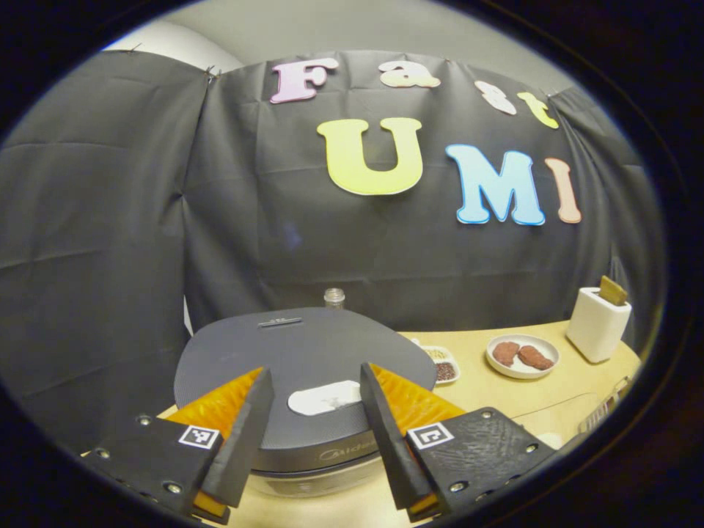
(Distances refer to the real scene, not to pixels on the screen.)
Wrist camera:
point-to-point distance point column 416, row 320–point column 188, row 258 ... 82.9 cm
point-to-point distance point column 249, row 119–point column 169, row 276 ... 74.0 cm
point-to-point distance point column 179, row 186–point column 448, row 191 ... 95.3 cm
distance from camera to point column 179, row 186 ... 65.6 cm
